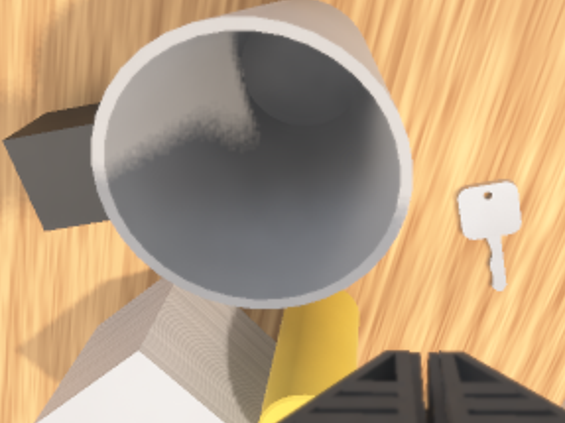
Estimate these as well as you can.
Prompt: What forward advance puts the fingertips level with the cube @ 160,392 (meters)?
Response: Roughly 0.109 m.

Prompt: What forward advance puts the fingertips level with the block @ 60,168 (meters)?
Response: Roughly 0.136 m.

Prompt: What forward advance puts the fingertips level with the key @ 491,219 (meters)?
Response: Roughly 0.167 m.

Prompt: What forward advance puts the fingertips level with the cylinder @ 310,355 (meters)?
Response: Roughly 0.122 m.

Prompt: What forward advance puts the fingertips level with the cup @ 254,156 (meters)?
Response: Roughly 0.131 m.

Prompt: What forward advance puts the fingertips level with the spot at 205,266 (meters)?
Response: Roughly 0.070 m.

